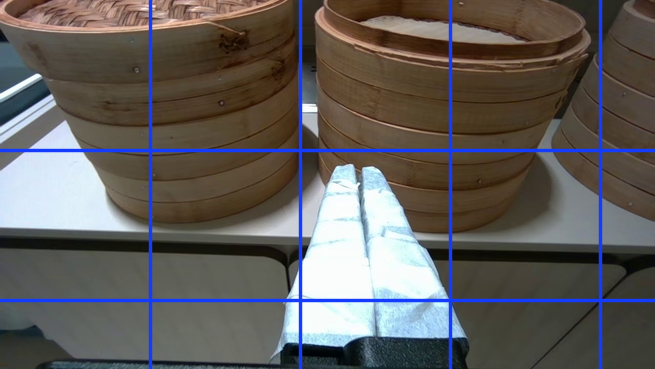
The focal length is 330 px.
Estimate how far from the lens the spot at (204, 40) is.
25.3 cm
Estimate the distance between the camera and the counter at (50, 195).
39.1 cm
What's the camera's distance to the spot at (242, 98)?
30.2 cm
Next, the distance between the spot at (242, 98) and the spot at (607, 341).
59.7 cm
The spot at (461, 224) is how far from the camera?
35.0 cm
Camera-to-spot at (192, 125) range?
29.3 cm
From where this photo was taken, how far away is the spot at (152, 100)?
27.1 cm
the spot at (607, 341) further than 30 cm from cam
Yes
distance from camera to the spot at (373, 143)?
31.4 cm
